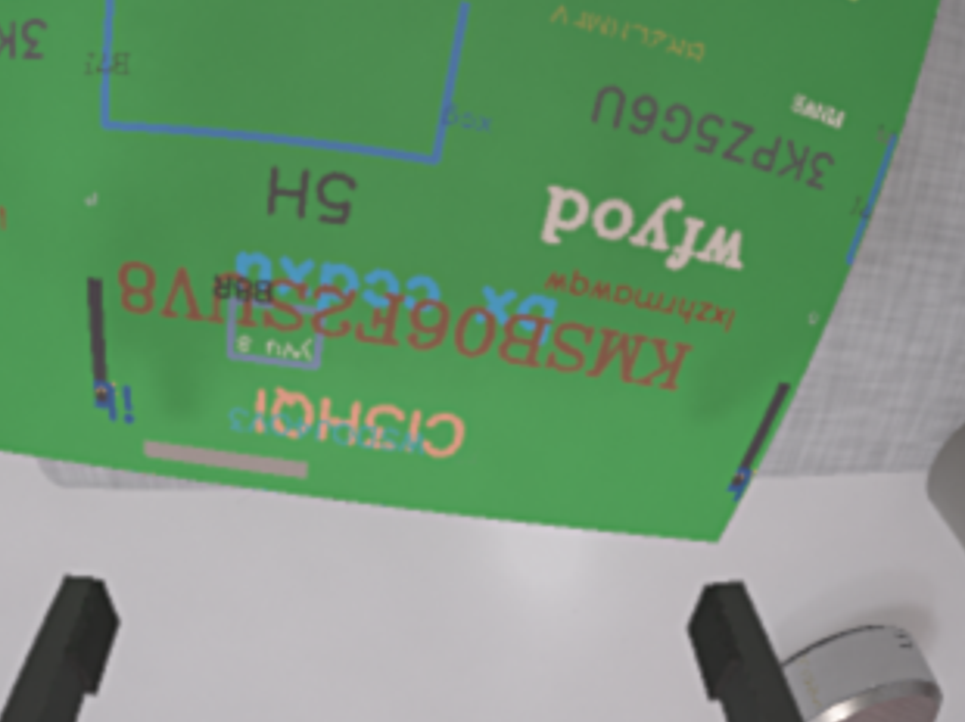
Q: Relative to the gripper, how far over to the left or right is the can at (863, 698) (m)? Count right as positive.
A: +0.16
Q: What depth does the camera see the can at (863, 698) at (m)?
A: 0.21
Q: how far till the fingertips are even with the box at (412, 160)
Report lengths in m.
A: 0.05
